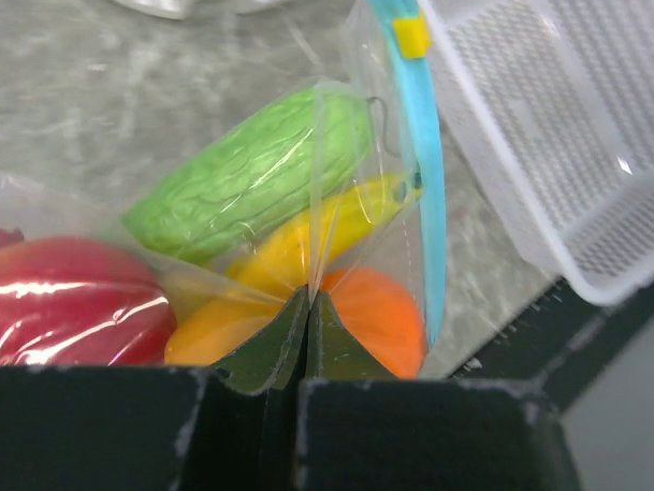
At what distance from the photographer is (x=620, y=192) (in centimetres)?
49.7

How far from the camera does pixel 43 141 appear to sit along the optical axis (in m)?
0.357

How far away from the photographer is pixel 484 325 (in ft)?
1.471

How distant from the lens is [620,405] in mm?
479

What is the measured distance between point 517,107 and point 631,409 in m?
0.377

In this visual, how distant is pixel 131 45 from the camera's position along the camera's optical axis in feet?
1.248

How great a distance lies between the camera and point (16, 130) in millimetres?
353

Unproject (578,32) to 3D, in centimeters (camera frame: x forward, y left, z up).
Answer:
(47.6, -28.8, 24.4)

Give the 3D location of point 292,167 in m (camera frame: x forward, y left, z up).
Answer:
(0.205, 0.017, 0.038)

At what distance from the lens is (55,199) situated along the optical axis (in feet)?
1.167

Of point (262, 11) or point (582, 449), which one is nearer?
point (262, 11)

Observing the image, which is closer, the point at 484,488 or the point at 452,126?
the point at 484,488

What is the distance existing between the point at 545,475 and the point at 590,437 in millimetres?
557

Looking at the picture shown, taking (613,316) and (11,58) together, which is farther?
(613,316)

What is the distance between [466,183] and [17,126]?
1.398 ft

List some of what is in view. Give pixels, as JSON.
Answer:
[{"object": "yellow banana", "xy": [311, 233]}, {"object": "red apple", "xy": [63, 300]}]

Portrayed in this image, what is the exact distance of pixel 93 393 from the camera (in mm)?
33

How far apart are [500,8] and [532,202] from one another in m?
0.276
